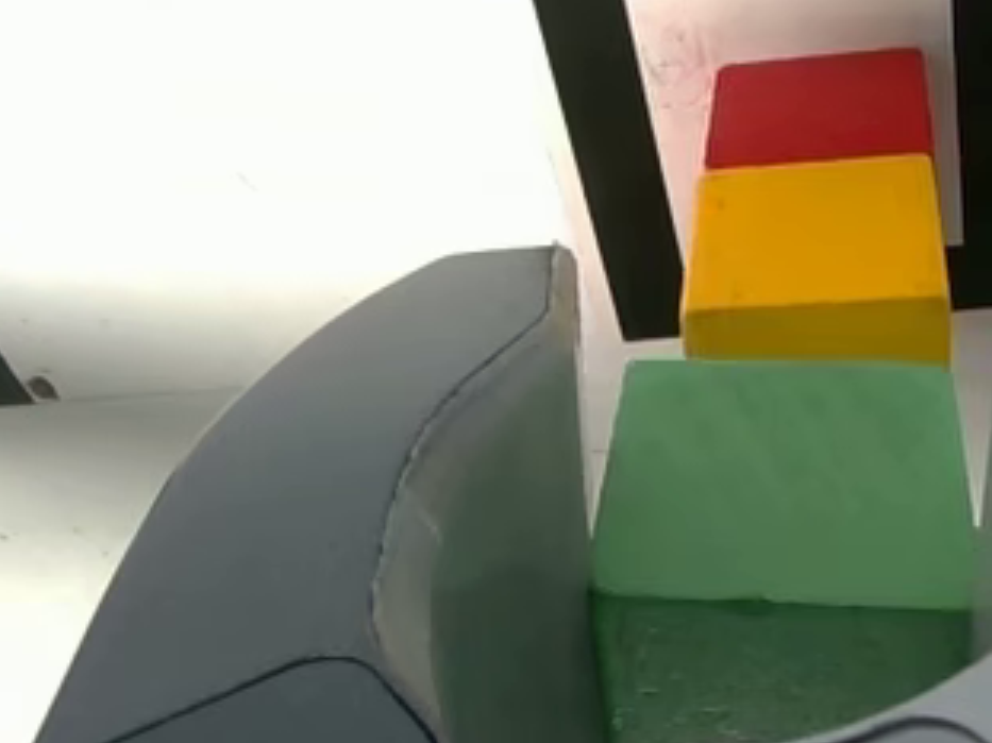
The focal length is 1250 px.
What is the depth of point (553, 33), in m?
0.25
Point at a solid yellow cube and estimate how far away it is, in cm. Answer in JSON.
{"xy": [814, 259], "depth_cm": 19.6}
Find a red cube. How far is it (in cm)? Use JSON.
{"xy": [827, 103], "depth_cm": 23.2}
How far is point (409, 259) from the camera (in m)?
0.29
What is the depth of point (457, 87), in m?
0.26
